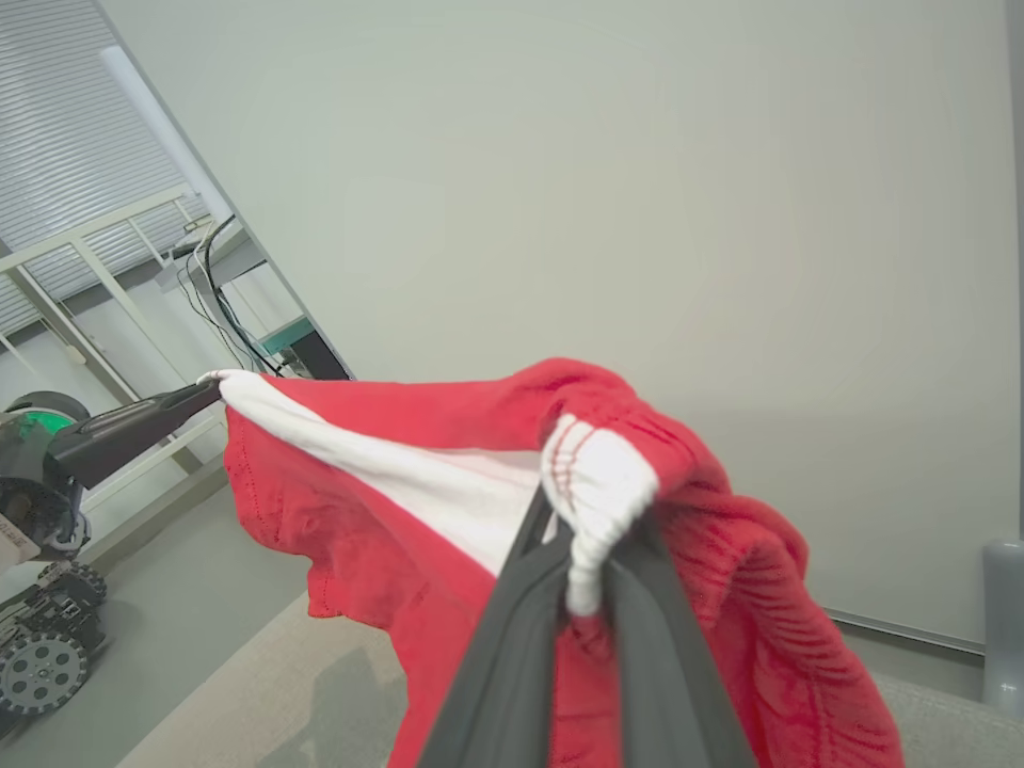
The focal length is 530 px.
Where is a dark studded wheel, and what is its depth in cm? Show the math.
Position in the image: (38, 673)
Edges: (38, 633), (38, 714)
Size in pixels = 714 - 633 = 81 px
Actual size: about 18.3 cm
Distance = focal length * actual size / size in pixels = 530 * 18.3 / 81 = 119.7 cm
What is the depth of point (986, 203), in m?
0.31
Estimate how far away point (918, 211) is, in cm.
33.2
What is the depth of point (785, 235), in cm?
39.0
